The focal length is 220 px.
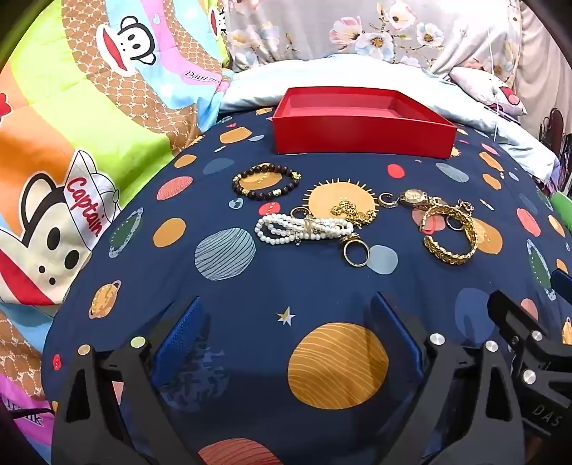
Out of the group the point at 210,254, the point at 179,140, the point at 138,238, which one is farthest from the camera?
the point at 179,140

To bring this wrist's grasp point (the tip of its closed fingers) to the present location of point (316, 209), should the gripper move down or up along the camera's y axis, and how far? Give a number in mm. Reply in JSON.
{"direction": "up", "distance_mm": 55}

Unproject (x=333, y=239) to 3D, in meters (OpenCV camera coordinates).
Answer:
(0.035, 0.005, 0.162)

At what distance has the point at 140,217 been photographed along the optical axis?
20.7 cm

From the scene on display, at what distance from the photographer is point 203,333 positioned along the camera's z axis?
0.119 meters

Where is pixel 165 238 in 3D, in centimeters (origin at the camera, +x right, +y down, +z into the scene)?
(-10.9, 0.5, 17.8)

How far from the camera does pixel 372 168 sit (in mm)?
221

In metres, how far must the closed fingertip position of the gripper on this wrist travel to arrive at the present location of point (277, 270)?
0.020

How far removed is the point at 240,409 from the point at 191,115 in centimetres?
46.9

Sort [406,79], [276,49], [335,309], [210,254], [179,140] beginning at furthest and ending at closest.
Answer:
[276,49] → [406,79] → [179,140] → [210,254] → [335,309]

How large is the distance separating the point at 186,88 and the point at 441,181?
558 millimetres

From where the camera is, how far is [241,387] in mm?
95

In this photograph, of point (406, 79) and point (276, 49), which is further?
point (276, 49)

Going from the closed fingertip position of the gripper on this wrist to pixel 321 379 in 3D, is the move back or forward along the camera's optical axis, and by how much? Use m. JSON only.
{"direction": "back", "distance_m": 0.035}

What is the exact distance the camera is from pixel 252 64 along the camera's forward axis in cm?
96.2

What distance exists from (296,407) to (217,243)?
0.427 feet

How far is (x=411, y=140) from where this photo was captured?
8.66 inches

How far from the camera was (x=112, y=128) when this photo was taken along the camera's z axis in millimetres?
221

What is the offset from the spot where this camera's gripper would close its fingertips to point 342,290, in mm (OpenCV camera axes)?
(35, 2, 1)

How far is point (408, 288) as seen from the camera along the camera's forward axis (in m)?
0.126

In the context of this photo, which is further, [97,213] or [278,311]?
[97,213]

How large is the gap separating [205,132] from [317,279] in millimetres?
381

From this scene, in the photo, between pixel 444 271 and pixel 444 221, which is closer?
pixel 444 271

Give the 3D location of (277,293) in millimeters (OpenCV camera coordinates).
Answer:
(-6, 38, 135)

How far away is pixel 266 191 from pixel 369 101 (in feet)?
1.165

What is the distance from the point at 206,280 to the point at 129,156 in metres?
0.232

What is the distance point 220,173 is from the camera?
0.807ft
